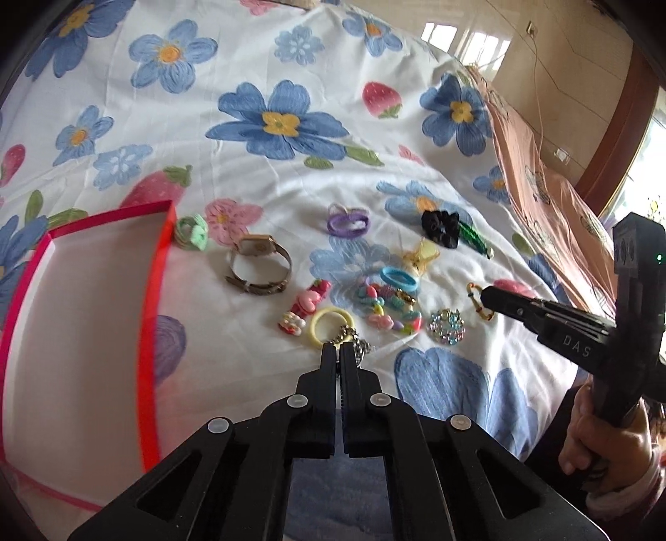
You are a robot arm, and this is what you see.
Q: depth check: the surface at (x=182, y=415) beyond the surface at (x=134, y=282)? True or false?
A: False.
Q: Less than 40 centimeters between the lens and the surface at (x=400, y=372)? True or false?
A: True.
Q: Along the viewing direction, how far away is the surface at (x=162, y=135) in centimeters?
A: 32.1 centimeters.
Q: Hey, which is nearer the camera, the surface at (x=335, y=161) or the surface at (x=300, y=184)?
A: The surface at (x=300, y=184).
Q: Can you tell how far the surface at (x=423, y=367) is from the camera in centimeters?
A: 19.4 centimeters.
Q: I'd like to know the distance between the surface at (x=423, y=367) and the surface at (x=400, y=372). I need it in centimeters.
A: 2.3 centimeters.
